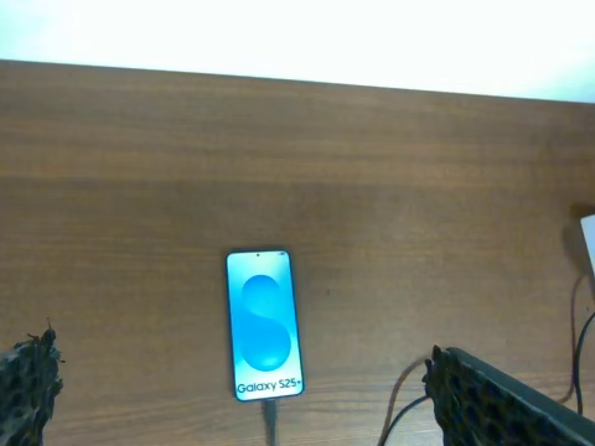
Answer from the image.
The phone is located 14.0 inches from the end effector's fingertips.
